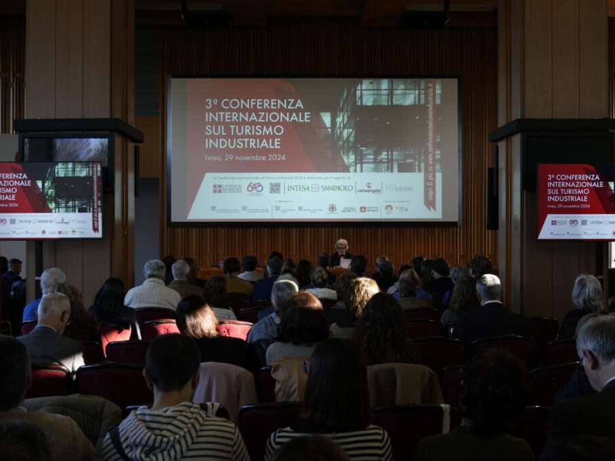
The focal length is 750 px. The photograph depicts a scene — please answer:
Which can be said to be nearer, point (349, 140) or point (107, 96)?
point (107, 96)

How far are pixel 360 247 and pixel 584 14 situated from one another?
7.53 metres

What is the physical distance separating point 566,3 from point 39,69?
5541mm

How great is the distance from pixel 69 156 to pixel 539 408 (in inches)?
243

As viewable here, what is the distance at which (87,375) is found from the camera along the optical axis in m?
3.44

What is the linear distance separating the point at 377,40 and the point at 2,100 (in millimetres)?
7238

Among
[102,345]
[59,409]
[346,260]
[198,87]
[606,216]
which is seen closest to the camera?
[59,409]

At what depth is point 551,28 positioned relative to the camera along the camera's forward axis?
305 inches

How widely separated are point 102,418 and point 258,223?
1087cm

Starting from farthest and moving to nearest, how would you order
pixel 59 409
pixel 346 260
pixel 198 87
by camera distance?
pixel 198 87 → pixel 346 260 → pixel 59 409

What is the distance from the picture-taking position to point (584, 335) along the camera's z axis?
259 cm

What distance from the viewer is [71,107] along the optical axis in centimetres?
792

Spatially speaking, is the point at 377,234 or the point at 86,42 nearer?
the point at 86,42

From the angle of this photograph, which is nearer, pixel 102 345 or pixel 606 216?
pixel 102 345

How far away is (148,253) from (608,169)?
978cm

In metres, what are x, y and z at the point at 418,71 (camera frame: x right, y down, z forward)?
(2.15, -3.06, 14.39)

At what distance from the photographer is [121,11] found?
8278mm

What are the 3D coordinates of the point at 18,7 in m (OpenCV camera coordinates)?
(-5.12, -3.96, 13.30)

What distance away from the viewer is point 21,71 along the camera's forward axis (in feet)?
47.0

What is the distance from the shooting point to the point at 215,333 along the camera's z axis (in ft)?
13.2

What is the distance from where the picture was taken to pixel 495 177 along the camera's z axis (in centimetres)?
846

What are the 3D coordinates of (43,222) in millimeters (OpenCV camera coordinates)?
(-2607, -80, 7416)

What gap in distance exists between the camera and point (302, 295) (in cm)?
439
